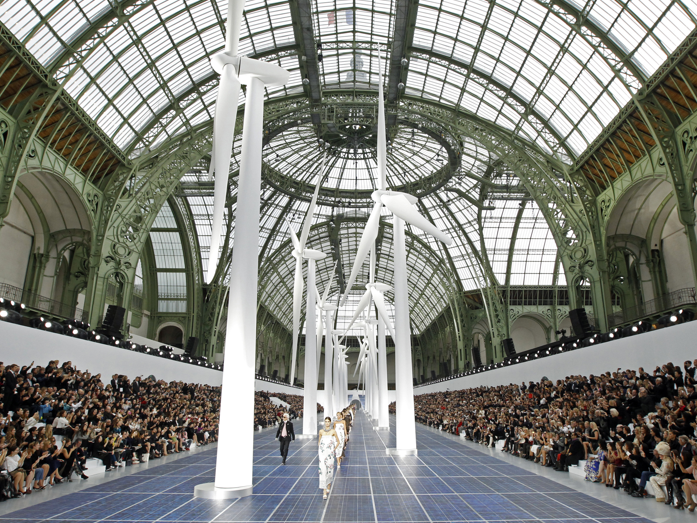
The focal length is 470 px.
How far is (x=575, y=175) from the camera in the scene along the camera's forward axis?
4229 centimetres

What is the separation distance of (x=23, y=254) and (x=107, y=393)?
81.9 feet

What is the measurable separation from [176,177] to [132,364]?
16.1 m

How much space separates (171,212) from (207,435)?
39.6 meters

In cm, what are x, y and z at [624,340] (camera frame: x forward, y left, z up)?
(2586, -1563, -448)

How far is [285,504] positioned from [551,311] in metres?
61.9

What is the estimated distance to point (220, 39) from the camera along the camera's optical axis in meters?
39.9

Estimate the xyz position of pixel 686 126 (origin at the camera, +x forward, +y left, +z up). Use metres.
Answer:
(29.92, -22.36, 8.89)

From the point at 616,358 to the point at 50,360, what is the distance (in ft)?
102

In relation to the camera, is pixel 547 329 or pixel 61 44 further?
pixel 547 329

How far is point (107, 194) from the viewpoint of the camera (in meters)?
40.3

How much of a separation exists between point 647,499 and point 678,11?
2796cm

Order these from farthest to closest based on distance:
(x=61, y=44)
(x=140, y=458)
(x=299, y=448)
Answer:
(x=61, y=44), (x=299, y=448), (x=140, y=458)

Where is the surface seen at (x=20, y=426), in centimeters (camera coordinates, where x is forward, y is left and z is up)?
(1526, 1035, -522)

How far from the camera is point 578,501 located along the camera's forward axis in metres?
12.3

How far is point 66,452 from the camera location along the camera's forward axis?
50.9 feet

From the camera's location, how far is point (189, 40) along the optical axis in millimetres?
38401

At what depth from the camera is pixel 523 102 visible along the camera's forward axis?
138ft

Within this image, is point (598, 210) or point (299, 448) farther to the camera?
point (598, 210)

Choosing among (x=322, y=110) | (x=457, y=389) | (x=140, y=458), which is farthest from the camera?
(x=457, y=389)

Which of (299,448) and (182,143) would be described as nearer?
(299,448)

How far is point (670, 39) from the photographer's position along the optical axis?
2805cm

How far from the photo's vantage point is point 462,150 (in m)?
47.7
